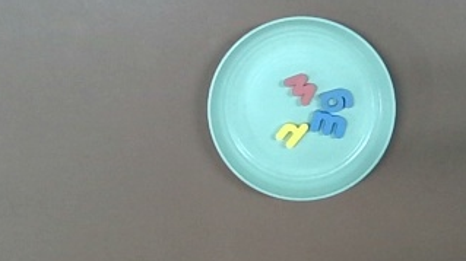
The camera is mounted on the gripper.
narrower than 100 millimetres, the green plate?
No.
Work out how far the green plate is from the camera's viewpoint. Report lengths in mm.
628 millimetres.
